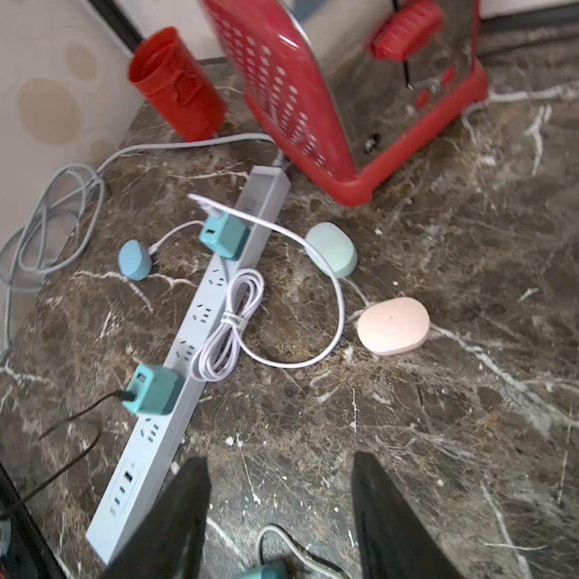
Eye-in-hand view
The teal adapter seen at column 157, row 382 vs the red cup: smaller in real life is the teal adapter.
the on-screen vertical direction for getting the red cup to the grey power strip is down
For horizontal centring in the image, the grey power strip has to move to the right.
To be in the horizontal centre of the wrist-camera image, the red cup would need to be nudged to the right.
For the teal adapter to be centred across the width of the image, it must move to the right.
